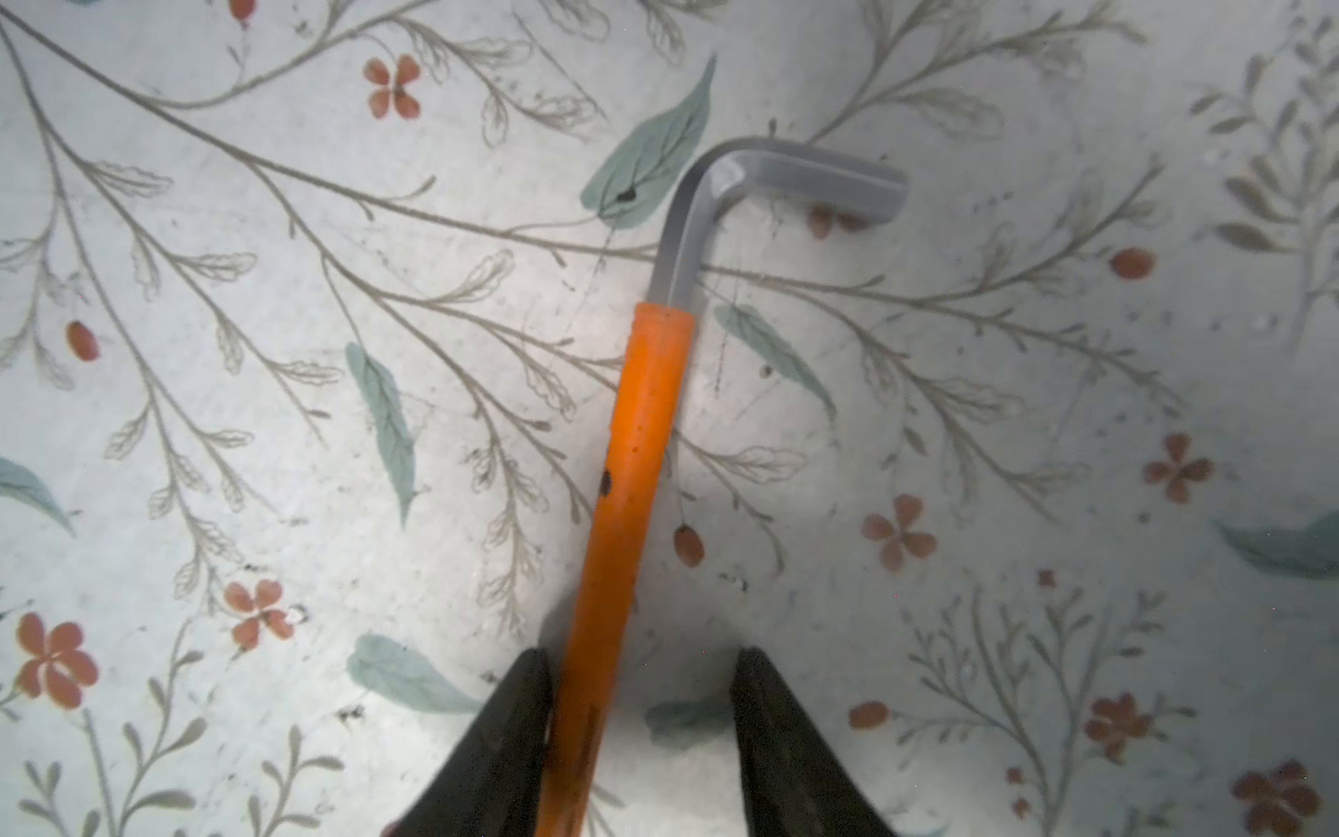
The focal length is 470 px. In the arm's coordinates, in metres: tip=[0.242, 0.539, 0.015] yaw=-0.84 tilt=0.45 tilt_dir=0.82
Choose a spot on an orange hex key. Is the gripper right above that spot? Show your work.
Orange hex key: at (839, 181)
Going straight down, the gripper lands at: (640, 669)
Gap right in the picture ≈ 0.037 m
Gap up in the picture ≈ 0.089 m
Picture right, in the arm's axes = (cos(yaw), sin(yaw)) = (cos(-0.84), sin(-0.84)) = (0.667, -0.745)
Picture up, in the arm's axes = (-sin(yaw), cos(yaw)) = (0.745, 0.667)
Move = gap right * picture right + gap up * picture up = 0.037 * (0.667, -0.745) + 0.089 * (0.745, 0.667) = (0.091, 0.032) m
Goal = tip + move = (0.242, 0.539) + (0.091, 0.032) = (0.333, 0.571) m
Distance to move = sqrt(0.091^2 + 0.032^2) = 0.096 m
Lined up (within 0.02 m)? 0.096 >= 0.02, so no
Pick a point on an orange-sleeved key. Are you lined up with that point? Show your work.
Orange-sleeved key: at (662, 326)
Going straight down, the gripper lands at: (640, 669)
Gap right in the picture ≈ 0.005 m
Gap up in the picture ≈ 0.064 m
Picture right, in the arm's axes = (cos(yaw), sin(yaw)) = (cos(-0.84), sin(-0.84)) = (0.667, -0.745)
Picture up, in the arm's axes = (-sin(yaw), cos(yaw)) = (0.745, 0.667)
Move = gap right * picture right + gap up * picture up = 0.005 * (0.667, -0.745) + 0.064 * (0.745, 0.667) = (0.051, 0.039) m
Goal = tip + move = (0.242, 0.539) + (0.051, 0.039) = (0.293, 0.578) m
Distance to move = sqrt(0.051^2 + 0.039^2) = 0.064 m
Lined up (within 0.02 m)? 0.064 >= 0.02, so no
